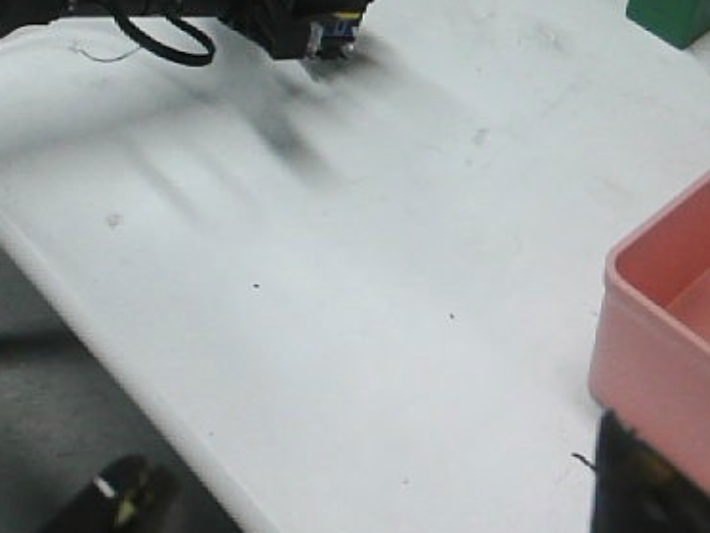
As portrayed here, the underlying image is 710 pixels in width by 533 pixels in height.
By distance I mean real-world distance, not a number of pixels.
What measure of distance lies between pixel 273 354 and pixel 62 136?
20.3 cm

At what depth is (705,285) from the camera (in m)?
0.50

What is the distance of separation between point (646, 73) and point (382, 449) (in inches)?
12.50

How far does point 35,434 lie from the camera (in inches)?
50.07

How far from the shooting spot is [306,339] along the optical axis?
1.600 feet

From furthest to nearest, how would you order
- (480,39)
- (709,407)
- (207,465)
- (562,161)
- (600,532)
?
(480,39)
(562,161)
(207,465)
(709,407)
(600,532)

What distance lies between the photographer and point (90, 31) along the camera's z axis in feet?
2.06

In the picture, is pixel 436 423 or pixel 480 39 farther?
pixel 480 39

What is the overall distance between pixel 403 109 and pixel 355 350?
0.18 meters

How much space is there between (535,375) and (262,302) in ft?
0.48

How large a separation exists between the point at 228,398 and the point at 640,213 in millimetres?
257

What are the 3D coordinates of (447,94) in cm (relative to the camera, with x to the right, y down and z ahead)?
(5.9, -11.0, 59.8)

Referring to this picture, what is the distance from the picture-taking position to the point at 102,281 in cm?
50.8

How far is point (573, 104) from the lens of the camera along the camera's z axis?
0.59 m

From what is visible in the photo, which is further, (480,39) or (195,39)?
(480,39)

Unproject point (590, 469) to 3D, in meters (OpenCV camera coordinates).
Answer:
(0.112, 0.096, 0.446)

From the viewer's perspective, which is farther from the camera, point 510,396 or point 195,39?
point 195,39

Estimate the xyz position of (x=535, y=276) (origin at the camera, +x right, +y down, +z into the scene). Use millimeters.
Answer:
(99, 5, 513)

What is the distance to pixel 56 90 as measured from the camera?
594mm

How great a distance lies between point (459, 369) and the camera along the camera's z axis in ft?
1.57

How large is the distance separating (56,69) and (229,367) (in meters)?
0.25

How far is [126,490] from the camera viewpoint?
10.1 centimetres

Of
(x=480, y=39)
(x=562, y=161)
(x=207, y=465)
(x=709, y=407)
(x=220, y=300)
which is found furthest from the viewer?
(x=480, y=39)
